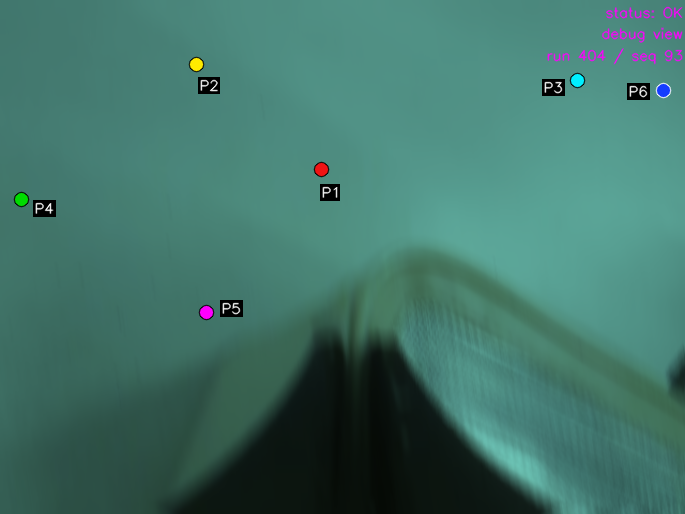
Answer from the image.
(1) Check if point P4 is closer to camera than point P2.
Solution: Yes
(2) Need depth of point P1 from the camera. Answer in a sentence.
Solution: It's 0.283 meters away.
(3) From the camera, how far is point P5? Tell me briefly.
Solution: Estimated at 0.241 meters.
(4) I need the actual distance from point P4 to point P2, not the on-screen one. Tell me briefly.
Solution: Straight line: 0.107 meters.
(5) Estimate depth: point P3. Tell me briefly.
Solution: 0.375 meters or so.
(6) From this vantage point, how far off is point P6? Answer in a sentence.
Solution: The depth is 0.407 meters.
